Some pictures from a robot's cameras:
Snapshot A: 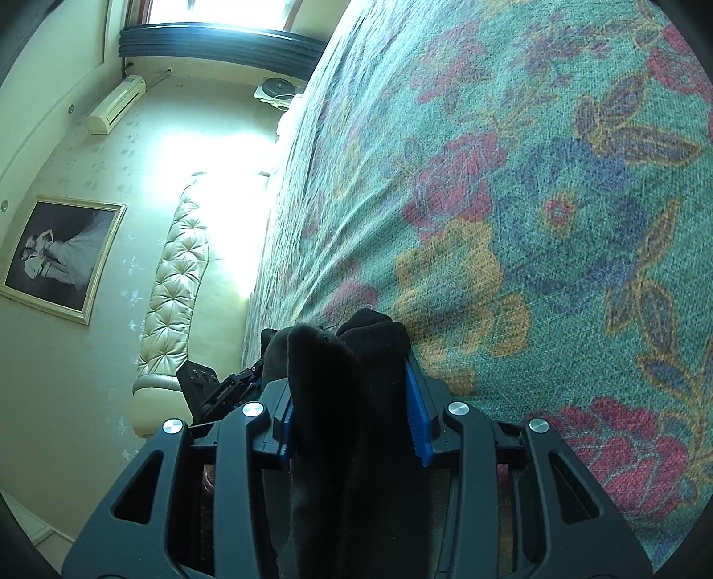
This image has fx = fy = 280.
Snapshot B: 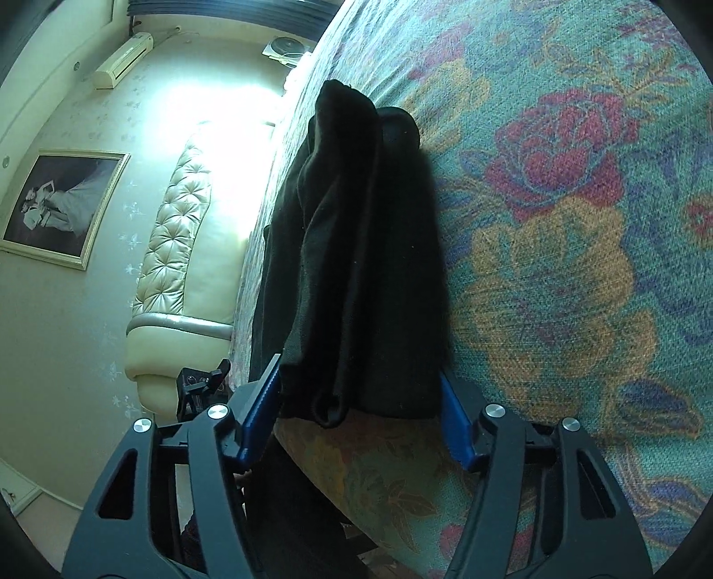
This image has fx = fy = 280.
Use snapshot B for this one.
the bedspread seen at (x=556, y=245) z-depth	0.3 ft
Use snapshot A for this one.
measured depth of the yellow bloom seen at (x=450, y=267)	0.4 ft
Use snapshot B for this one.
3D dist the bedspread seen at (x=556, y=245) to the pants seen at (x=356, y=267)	0.3 ft
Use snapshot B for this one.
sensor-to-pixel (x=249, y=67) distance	6.1 ft
